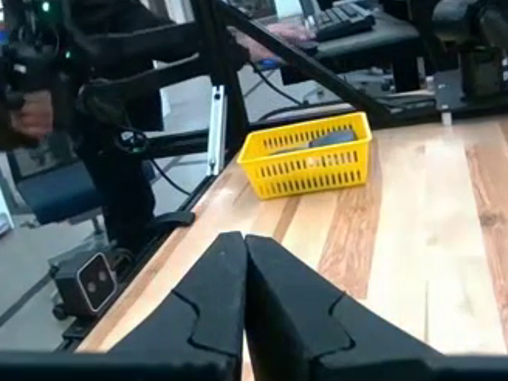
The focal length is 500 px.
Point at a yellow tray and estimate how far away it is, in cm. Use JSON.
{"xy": [316, 169], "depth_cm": 58.1}
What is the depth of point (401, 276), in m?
0.403
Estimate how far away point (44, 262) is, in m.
2.794
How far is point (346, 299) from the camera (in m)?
0.073
